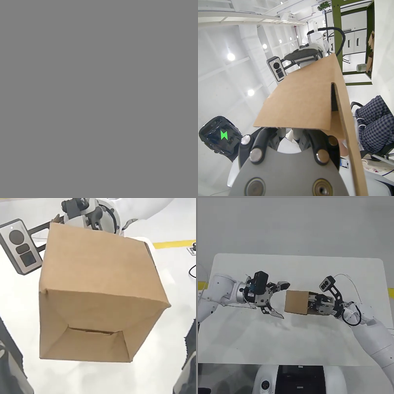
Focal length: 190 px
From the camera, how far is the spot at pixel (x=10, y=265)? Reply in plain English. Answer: The camera sees the spot at pixel (x=10, y=265) at a depth of 0.57 m.
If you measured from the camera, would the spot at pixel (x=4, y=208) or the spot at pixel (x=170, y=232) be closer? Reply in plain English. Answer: Of the spot at pixel (x=4, y=208) and the spot at pixel (x=170, y=232), the lower depth value goes to the spot at pixel (x=170, y=232).
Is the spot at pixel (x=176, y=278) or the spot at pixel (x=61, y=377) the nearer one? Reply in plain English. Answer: When the spot at pixel (x=176, y=278) and the spot at pixel (x=61, y=377) are compared by distance to the camera, the closer is the spot at pixel (x=61, y=377).
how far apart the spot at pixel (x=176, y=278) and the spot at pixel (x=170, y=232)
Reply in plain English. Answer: As the crow flies, the spot at pixel (x=176, y=278) to the spot at pixel (x=170, y=232) is 0.69 m.
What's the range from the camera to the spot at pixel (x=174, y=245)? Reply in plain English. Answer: The spot at pixel (x=174, y=245) is at a depth of 1.70 m.
